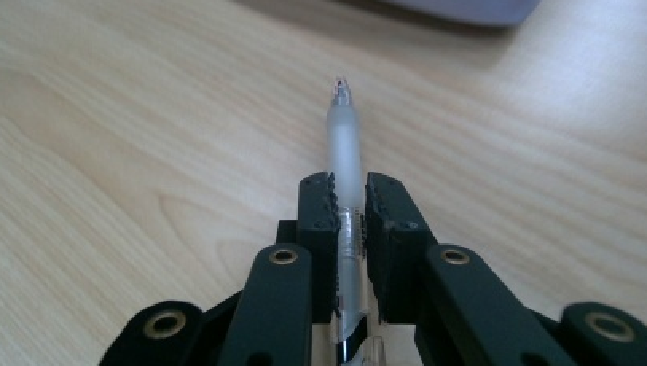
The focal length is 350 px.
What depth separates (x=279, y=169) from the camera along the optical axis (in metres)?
0.14

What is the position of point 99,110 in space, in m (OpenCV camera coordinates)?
(-0.100, -0.033, 0.153)

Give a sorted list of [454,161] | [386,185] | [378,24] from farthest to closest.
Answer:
[378,24] → [454,161] → [386,185]

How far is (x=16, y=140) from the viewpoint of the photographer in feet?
0.48

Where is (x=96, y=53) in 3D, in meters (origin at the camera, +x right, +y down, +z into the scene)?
(-0.115, -0.066, 0.173)

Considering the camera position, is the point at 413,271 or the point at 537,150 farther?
the point at 537,150

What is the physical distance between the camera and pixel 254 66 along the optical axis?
0.17 metres

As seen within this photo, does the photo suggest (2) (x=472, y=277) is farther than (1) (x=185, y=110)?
No

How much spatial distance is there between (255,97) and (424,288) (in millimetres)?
114

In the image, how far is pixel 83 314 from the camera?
0.11m

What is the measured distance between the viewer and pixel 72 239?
0.401 feet

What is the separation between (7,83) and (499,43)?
0.24 meters

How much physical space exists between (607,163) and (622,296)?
0.170ft

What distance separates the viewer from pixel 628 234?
0.12 metres

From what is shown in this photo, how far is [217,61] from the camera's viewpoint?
0.17 metres

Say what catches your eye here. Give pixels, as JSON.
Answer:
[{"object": "clear frosted pen", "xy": [345, 142]}]

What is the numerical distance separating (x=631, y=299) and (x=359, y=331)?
0.296ft

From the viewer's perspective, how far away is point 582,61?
0.16 m
